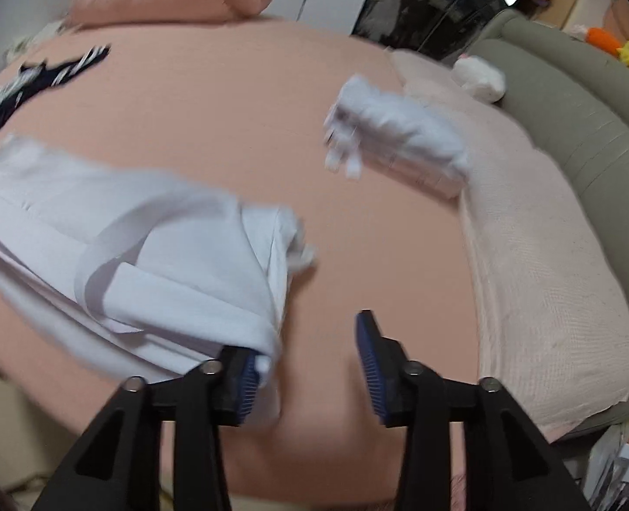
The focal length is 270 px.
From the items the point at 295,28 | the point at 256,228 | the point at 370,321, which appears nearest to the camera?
the point at 370,321

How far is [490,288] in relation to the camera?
24.6 centimetres

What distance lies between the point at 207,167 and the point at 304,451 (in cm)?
26.1

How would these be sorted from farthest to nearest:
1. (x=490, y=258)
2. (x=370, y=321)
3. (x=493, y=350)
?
(x=490, y=258)
(x=493, y=350)
(x=370, y=321)

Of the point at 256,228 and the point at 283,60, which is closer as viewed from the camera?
the point at 256,228

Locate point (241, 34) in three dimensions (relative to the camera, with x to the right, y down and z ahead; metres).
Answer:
(-0.205, -0.628, 0.549)

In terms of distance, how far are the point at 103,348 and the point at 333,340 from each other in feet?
0.522

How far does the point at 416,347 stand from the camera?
202 millimetres

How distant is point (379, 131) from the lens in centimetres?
28.9

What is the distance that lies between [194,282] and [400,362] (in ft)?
0.309

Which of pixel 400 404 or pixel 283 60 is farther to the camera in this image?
pixel 283 60

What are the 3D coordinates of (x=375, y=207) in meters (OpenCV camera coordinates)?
(0.066, -0.051, 0.278)

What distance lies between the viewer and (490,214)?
11.80 inches

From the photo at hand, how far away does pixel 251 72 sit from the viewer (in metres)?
0.396

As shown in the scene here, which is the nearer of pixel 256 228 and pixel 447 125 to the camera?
pixel 256 228

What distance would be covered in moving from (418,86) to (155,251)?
0.699 metres

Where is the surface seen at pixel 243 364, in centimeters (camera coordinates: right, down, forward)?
(-2.5, 3.9, 8.7)

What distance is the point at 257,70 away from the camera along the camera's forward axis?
406 mm

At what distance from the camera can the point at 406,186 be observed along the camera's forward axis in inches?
12.48

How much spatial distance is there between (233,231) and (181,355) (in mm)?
70

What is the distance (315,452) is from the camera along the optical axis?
14.1 cm

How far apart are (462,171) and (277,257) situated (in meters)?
0.268

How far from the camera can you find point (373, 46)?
2.770 ft
